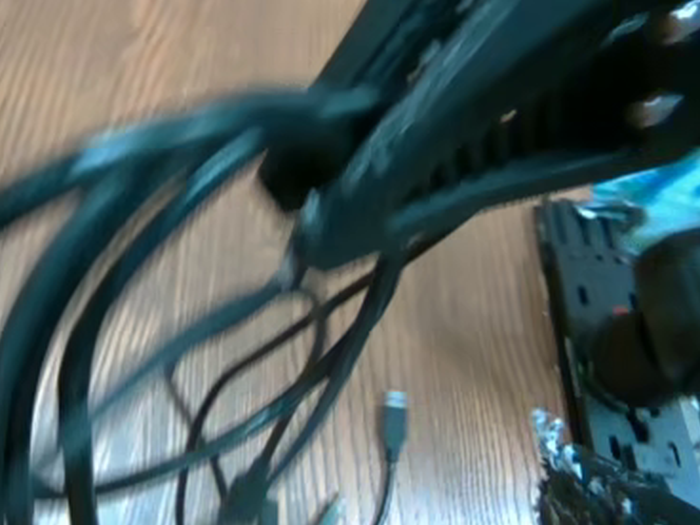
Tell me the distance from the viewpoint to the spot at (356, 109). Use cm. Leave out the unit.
9.3
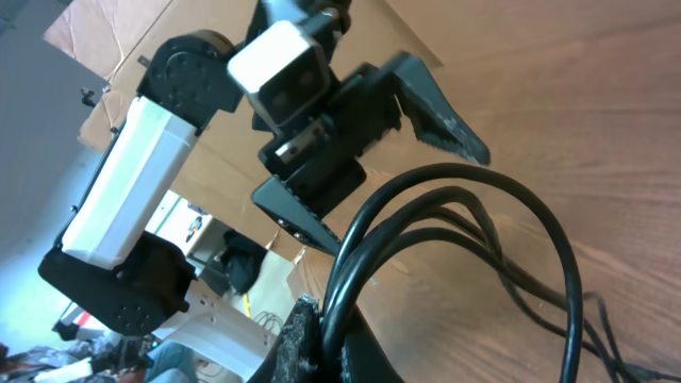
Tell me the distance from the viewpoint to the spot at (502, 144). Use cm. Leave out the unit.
64.2
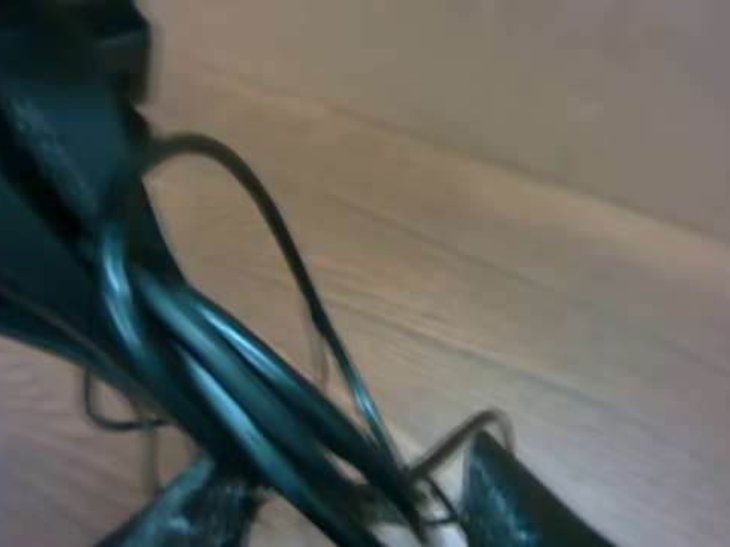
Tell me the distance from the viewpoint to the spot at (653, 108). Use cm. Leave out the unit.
48.9
